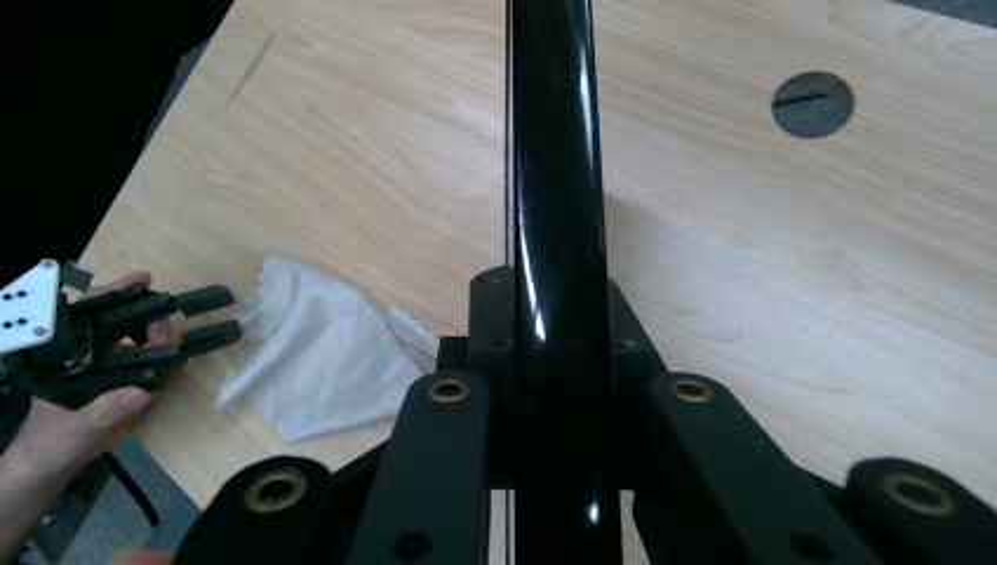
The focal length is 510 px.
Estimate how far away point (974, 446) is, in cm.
28.8
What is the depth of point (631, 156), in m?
0.380
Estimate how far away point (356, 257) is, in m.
0.436
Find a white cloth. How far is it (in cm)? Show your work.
Position in the image: (323, 375)
Endpoints: (287, 436), (353, 287)
Size in pixels = √((353 − 287)² + (436 − 287)²) = 163 px
Actual size ≈ 13.5 cm
Depth = focal length × actual size ÷ size in pixels = 510 × 13.5 ÷ 163 = 42.2 cm
